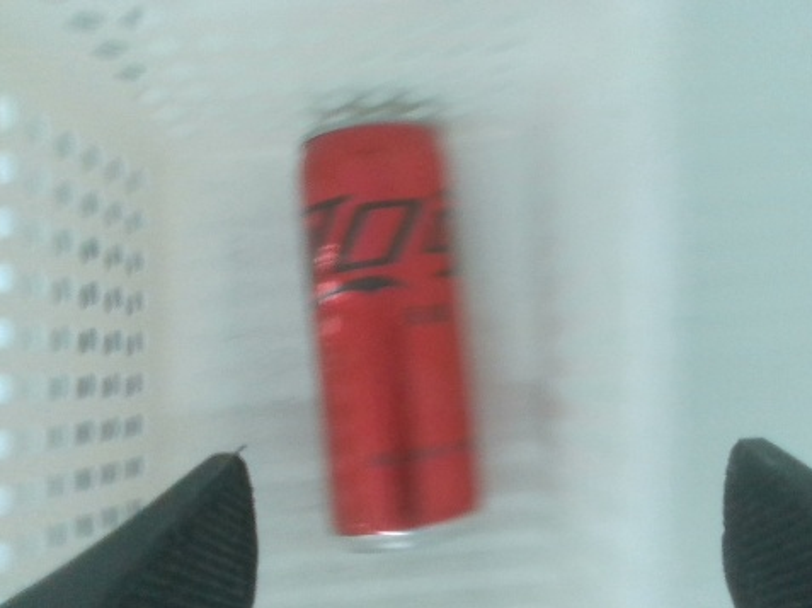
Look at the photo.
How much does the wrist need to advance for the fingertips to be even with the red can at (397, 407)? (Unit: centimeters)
about 11.2 cm

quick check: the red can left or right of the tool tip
left

